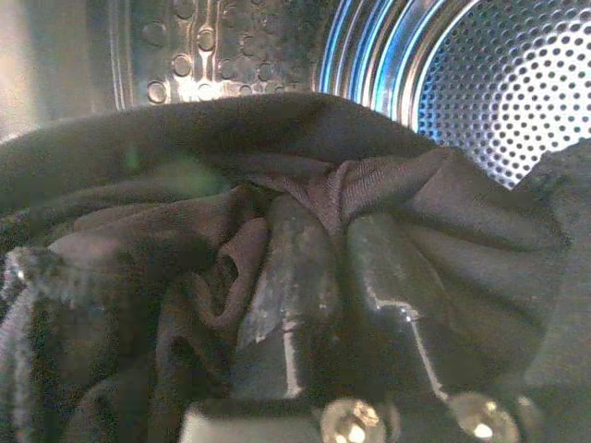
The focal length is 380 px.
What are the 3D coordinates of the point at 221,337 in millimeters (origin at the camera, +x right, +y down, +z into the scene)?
(-13, 21, 66)

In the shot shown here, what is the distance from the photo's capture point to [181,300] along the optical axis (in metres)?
0.068

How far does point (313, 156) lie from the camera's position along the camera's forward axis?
9.5 centimetres

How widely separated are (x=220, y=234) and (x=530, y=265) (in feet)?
0.209

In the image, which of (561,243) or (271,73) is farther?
(271,73)

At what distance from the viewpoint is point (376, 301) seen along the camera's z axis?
5.8cm

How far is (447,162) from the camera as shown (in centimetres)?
8.0

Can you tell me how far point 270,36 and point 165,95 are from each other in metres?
0.146

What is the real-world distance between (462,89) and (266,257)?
1.672ft

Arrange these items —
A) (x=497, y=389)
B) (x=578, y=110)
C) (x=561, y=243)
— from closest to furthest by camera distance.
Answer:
(x=497, y=389), (x=561, y=243), (x=578, y=110)

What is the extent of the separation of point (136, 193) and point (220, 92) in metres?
0.350

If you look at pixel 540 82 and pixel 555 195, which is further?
pixel 540 82

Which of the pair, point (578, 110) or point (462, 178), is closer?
point (462, 178)

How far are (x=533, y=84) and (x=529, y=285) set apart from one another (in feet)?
1.565

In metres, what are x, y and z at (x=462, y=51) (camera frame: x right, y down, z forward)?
(0.213, -0.215, 0.480)

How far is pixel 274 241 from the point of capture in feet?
0.235

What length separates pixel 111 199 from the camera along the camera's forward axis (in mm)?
81

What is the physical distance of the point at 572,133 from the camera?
0.433 metres

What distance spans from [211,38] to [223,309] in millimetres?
359

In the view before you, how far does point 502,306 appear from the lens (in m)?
0.077

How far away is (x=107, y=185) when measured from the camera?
0.270 feet

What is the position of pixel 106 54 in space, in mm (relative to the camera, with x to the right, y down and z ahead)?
(-145, -125, 285)

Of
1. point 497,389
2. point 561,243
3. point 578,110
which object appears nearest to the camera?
point 497,389
